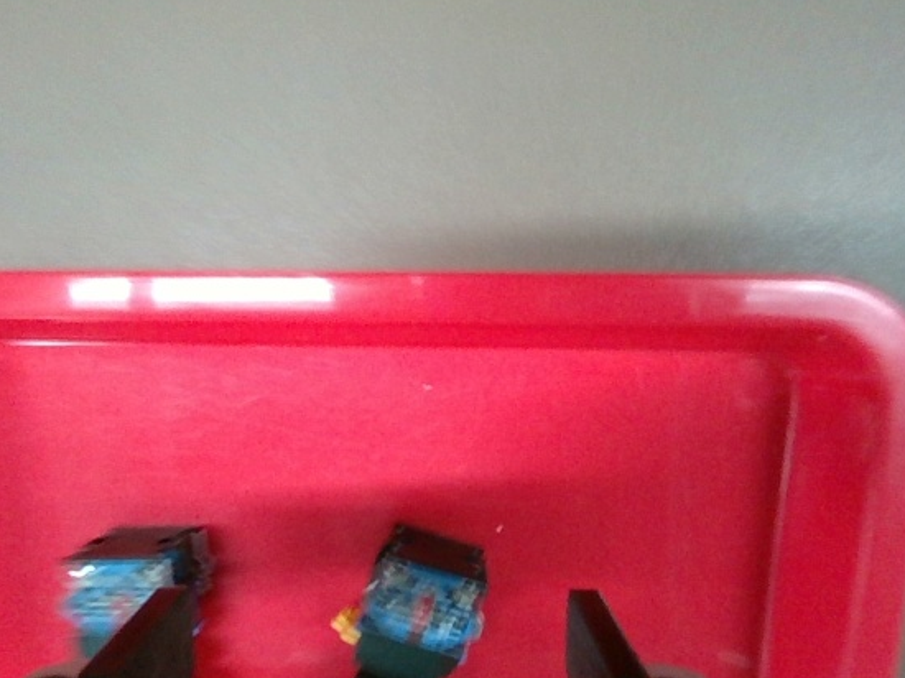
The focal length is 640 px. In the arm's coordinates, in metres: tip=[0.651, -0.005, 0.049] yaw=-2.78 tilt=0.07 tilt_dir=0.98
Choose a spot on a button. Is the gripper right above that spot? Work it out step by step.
Button: at (418, 603)
Where the gripper would land: (389, 586)
Gap right in the picture ≈ 0.009 m
Gap up in the picture ≈ -0.004 m
Picture right, in the arm's axes = (cos(yaw), sin(yaw)) = (cos(-2.78), sin(-2.78)) = (-0.935, -0.354)
Picture up, in the arm's axes = (-sin(yaw), cos(yaw)) = (0.354, -0.935)
Move = gap right * picture right + gap up * picture up = 0.009 * (-0.935, -0.354) + (-0.004) * (0.354, -0.935) = (-0.010, 0.001) m
New position = tip + move = (0.651, -0.005) + (-0.010, 0.001) = (0.641, -0.004) m
Length of the move = sqrt((-0.010)^2 + 0.001^2) = 0.010 m
Lined up (within 0.02 m)? 0.010 < 0.02, so yes
